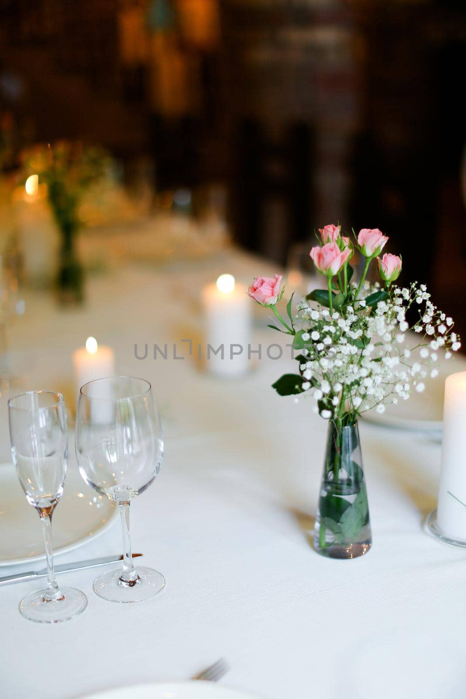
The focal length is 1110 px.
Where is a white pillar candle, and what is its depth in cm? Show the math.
Location: (227, 327)
Opposite edges: (225, 274), (228, 375)
Size in the image = sqrt((228 - 225)**2 + (375 - 274)**2) = 101 px
Physical size ~ 13.5 cm
Distance from the camera = focal length * physical size / size in the image = 1110 * 13.5 / 101 = 148.4 cm
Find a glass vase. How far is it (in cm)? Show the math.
Location: (343, 497)
Opposite edges: (340, 421), (343, 557)
Size in the image = sqrt((343 - 340)**2 + (557 - 421)**2) = 136 px
Physical size ~ 12.4 cm
Distance from the camera = focal length * physical size / size in the image = 1110 * 12.4 / 136 = 101.2 cm
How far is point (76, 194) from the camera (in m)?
1.827
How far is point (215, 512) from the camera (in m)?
1.100
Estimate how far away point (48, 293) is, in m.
1.934
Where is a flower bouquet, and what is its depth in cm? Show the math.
Location: (355, 365)
Opposite edges: (343, 558), (363, 230)
Size in the image = sqrt((363 - 343)**2 + (558 - 230)**2) = 329 px
Physical size ~ 29.2 cm
Distance from the camera = focal length * physical size / size in the image = 1110 * 29.2 / 329 = 98.5 cm
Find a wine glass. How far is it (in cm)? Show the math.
Location: (44, 489)
Opposite edges: (36, 391), (54, 621)
Size in the image = sqrt((54 - 36)**2 + (621 - 391)**2) = 231 px
Physical size ~ 20.0 cm
Distance from the camera = focal length * physical size / size in the image = 1110 * 20.0 / 231 = 96.1 cm
